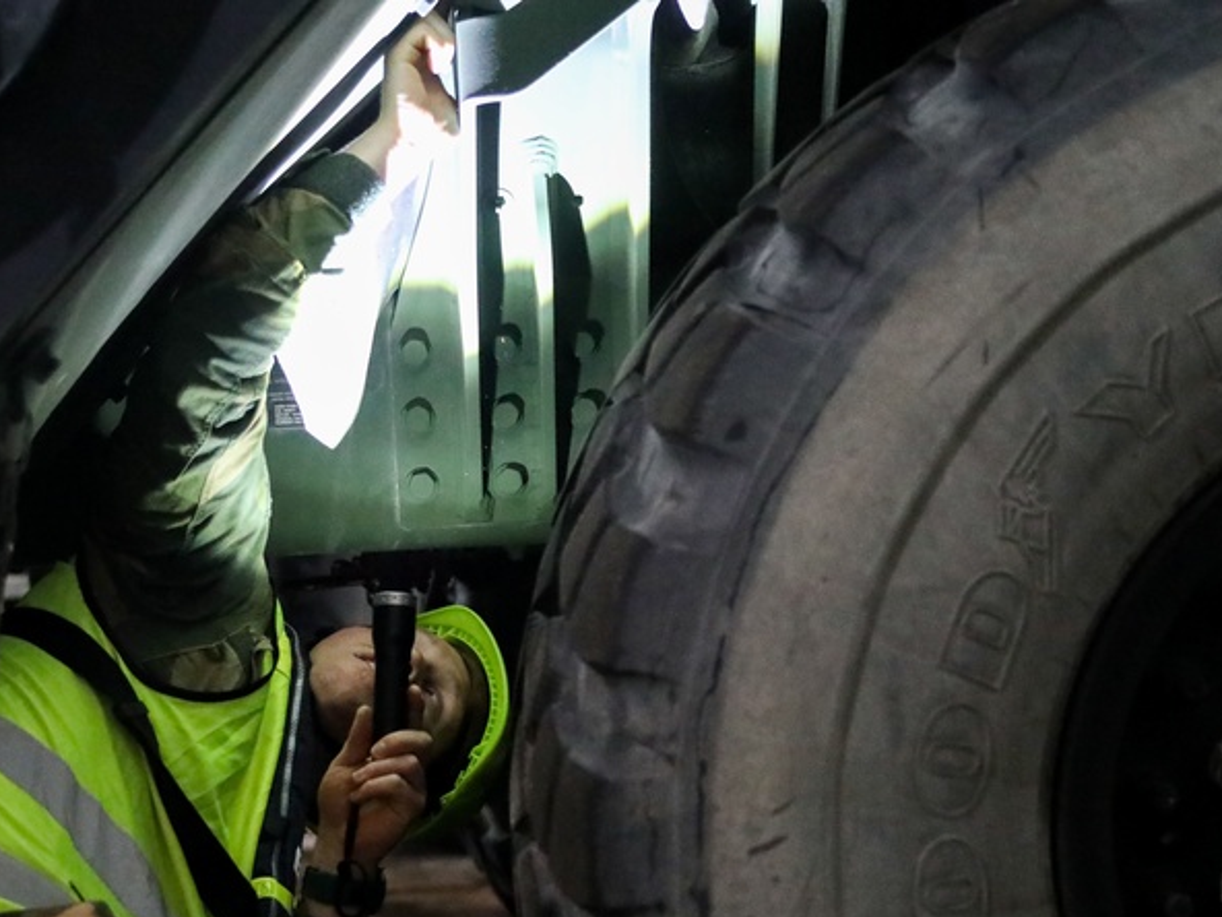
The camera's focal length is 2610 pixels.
Question: Across, is the black flashlight bigger than 2 cm? True or false?
Answer: True

Question: How far into the scene is the camouflage jacket sleeve @ column 213, row 443, counting from the camera? No need to be exact.
Answer: ~241 cm

Question: How far back from the lens is the yellow hard hat? No need to be exact.
Answer: ~275 cm

